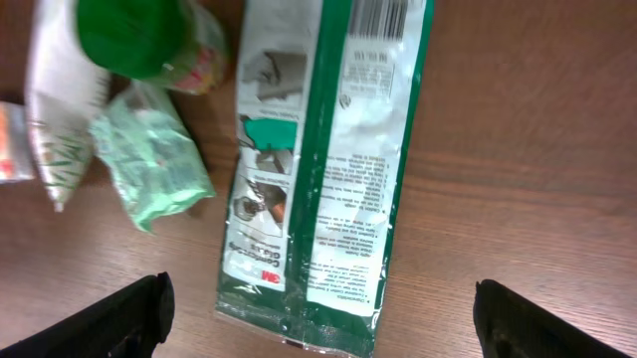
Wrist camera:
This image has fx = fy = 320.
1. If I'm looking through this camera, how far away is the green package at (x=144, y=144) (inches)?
10.2
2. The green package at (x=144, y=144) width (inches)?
2.7
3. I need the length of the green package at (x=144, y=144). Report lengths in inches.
4.1
